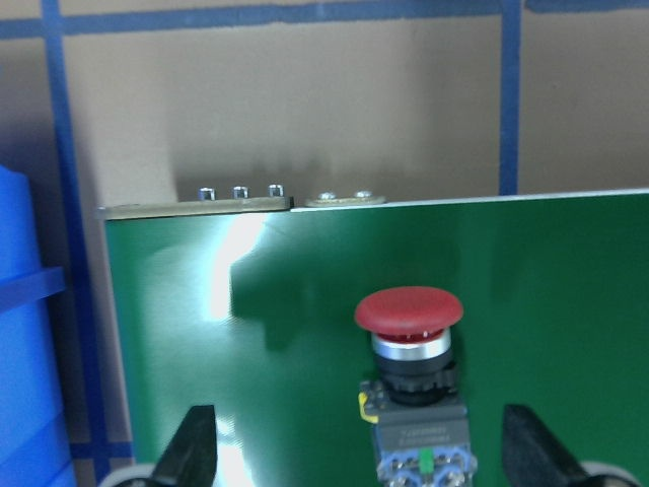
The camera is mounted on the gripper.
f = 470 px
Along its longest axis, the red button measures 44 mm.
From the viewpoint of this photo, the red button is 188 mm away.
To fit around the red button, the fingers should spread 20 mm.
